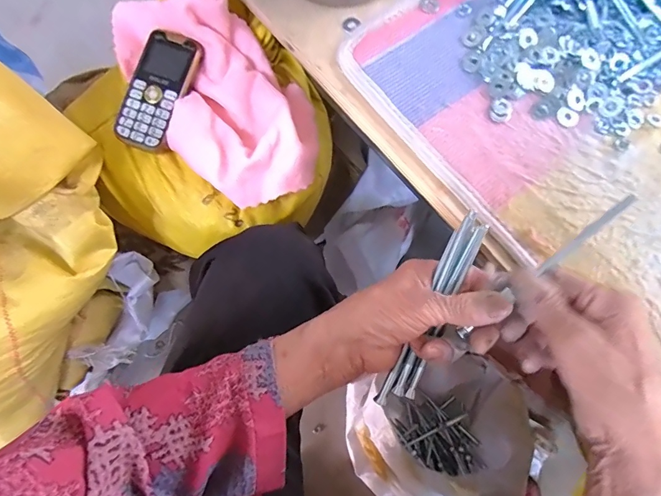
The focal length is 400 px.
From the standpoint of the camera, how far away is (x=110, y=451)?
0.26 meters

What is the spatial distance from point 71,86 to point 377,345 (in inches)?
20.46

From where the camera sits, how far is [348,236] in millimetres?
611

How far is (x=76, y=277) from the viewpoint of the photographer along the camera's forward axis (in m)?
0.38

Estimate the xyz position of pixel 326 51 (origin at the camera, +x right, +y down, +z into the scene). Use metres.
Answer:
(-0.005, -0.192, 0.405)

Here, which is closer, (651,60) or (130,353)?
(651,60)

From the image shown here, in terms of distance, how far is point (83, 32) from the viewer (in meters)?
1.25

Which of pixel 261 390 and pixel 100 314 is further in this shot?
pixel 100 314

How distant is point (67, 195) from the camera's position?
0.38 m

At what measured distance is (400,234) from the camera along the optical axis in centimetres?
60.4

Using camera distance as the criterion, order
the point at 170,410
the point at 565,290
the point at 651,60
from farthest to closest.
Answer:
the point at 651,60 > the point at 170,410 > the point at 565,290

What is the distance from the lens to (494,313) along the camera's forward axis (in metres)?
0.27

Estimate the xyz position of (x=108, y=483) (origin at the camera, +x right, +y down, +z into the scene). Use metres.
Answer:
(-0.150, 0.159, 0.255)

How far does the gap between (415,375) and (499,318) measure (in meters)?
0.08

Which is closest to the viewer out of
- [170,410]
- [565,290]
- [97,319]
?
[565,290]

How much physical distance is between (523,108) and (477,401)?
1.660 feet

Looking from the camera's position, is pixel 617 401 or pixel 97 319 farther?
pixel 97 319

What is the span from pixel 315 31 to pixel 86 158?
10.92 inches

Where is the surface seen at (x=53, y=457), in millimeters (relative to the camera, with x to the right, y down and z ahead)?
(-178, 135, 243)

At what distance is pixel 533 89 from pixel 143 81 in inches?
15.41

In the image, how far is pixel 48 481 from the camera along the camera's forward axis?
230 millimetres

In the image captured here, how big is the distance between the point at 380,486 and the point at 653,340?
0.52 metres

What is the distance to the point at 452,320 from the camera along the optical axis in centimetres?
27.5
